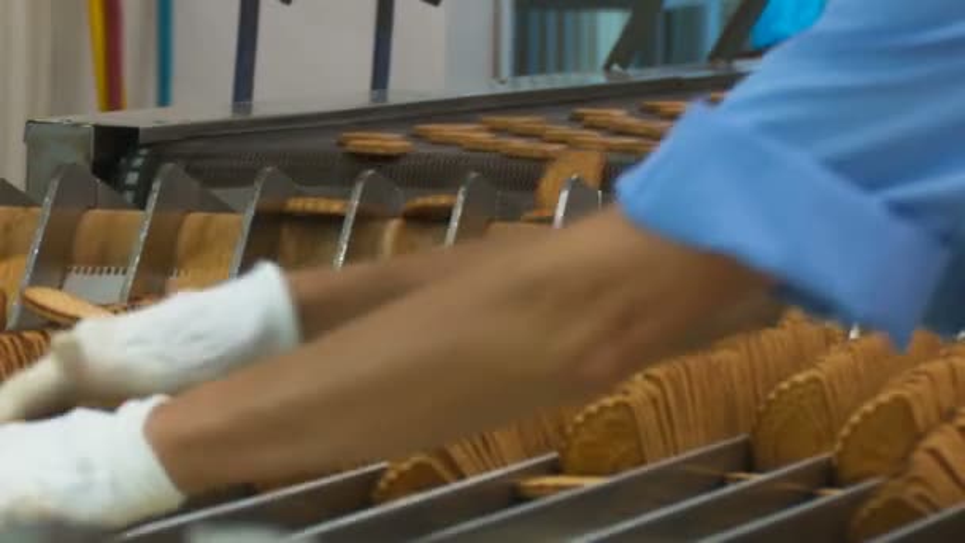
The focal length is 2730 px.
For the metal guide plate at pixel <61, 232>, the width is 0.2 feet.
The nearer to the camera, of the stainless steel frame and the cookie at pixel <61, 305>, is the cookie.
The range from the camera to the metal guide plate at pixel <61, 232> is 6.9 feet.
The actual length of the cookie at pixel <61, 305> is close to 0.2 feet.
